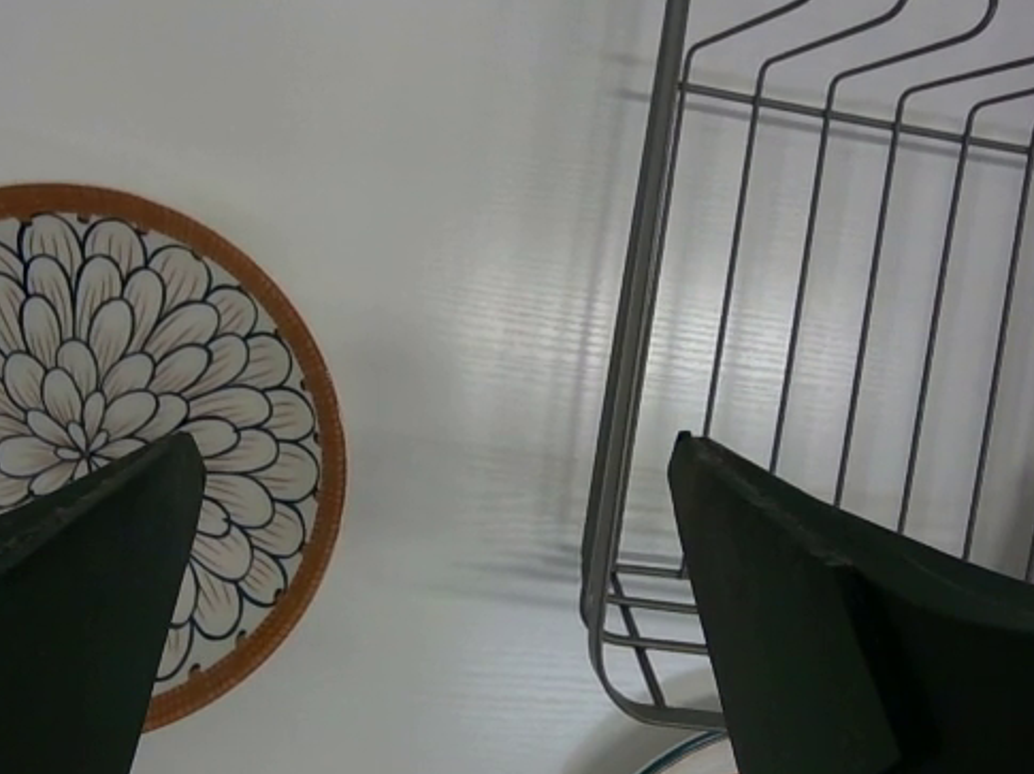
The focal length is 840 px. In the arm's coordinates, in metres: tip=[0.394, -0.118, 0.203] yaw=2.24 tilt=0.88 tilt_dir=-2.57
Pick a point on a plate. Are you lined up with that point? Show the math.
Plate: pixel (22, 333)
Going straight down, the gripper lands at: (393, 399)
Error right in the image: about -0.141 m
Error up in the image: about 0.028 m
Image right, in the arm's axes = (cos(yaw), sin(yaw)) = (cos(2.24), sin(2.24)) = (-0.620, 0.784)
Image up, in the arm's axes = (-sin(yaw), cos(yaw)) = (-0.784, -0.620)
Move = error right * image right + error up * image up = -0.141 * (-0.620, 0.784) + 0.028 * (-0.784, -0.620) = (0.065, -0.128) m
Goal = tip + move = (0.394, -0.118) + (0.065, -0.128) = (0.459, -0.246) m
Distance to move = sqrt(0.065^2 + (-0.128)^2) = 0.144 m
Lined up (within 0.02 m)? 0.144 >= 0.02, so no
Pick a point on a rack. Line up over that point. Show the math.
Rack: pixel (866, 301)
Going straight down, the gripper lands at: (393, 399)
Error right in the image: about 0.203 m
Error up in the image: about 0.039 m
Image right, in the arm's axes = (cos(yaw), sin(yaw)) = (cos(2.24), sin(2.24)) = (-0.620, 0.784)
Image up, in the arm's axes = (-sin(yaw), cos(yaw)) = (-0.784, -0.620)
Move = error right * image right + error up * image up = 0.203 * (-0.620, 0.784) + 0.039 * (-0.784, -0.620) = (-0.156, 0.135) m
Goal = tip + move = (0.394, -0.118) + (-0.156, 0.135) = (0.238, 0.017) m
Distance to move = sqrt((-0.156)^2 + 0.135^2) = 0.206 m
Lined up already (within 0.02 m)? 0.206 >= 0.02, so no
